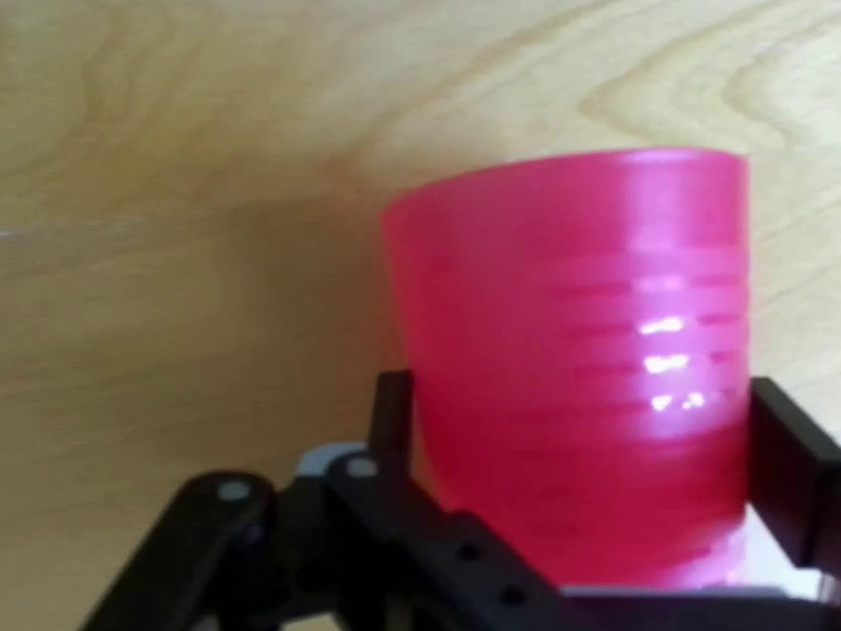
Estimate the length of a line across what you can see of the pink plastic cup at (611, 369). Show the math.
Real span ~ 6.3 cm
Edge pixels: (410, 369), (747, 369)
Apparent span = 747 - 410 = 337 px
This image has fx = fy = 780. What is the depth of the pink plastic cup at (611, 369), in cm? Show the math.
Depth = focal length * real span / apparent span = 780 * 6.3 / 337 = 14.6 cm
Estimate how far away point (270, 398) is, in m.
0.194
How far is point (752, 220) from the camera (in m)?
0.213
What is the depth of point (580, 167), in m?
0.129
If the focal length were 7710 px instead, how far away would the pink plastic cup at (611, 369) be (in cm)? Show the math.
Depth = focal length * real span / apparent span = 7710 * 6.3 / 337 = 144.1 cm
